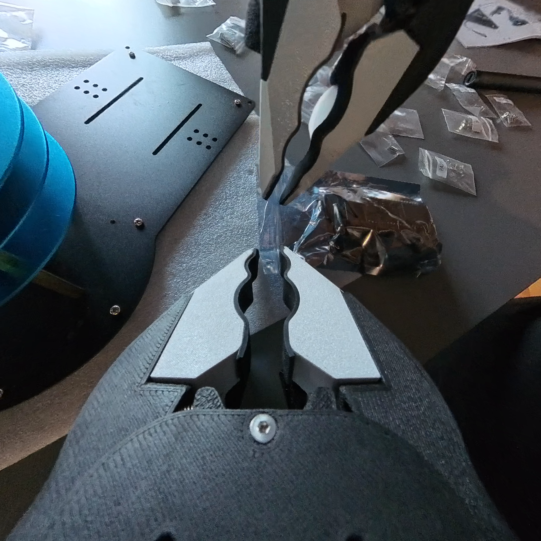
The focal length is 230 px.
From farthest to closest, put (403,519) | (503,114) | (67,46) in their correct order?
1. (503,114)
2. (67,46)
3. (403,519)

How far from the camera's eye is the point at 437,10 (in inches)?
3.96

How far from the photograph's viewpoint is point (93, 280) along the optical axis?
12.7 centimetres

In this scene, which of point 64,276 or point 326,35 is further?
point 64,276

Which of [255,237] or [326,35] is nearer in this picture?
[326,35]

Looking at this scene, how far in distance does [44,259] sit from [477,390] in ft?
0.884

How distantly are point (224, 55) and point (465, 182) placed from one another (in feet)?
0.918

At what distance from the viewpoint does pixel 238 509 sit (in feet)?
0.130

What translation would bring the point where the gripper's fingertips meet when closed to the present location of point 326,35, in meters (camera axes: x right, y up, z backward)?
(0.026, 0.091, 0.051)

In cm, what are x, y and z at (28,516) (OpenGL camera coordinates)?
(-4.5, -4.6, -4.2)

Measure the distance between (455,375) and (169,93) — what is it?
0.321 m

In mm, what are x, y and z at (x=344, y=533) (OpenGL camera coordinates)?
(12, -43, -37)

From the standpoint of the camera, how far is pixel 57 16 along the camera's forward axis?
0.707ft

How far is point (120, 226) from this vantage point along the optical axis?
14.1 centimetres

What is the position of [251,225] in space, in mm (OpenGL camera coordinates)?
(-14, 33, -165)

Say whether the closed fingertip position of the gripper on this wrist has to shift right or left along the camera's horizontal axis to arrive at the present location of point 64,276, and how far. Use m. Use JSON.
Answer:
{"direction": "left", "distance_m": 0.113}

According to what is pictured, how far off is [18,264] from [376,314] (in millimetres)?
186

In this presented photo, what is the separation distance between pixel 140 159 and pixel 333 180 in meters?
0.146

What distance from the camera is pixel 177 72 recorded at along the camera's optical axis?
20.1 centimetres

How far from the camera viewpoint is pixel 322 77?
0.824 ft

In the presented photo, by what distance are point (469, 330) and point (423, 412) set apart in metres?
0.171

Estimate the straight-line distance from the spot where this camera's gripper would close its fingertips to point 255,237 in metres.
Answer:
0.016

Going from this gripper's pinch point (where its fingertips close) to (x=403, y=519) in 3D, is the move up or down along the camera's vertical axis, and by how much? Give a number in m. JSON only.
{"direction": "down", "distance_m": 0.057}

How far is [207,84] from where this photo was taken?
0.663 feet

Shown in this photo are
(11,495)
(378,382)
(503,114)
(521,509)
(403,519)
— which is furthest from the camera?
(503,114)

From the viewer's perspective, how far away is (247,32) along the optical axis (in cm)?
12.1

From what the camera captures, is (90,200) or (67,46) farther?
(67,46)
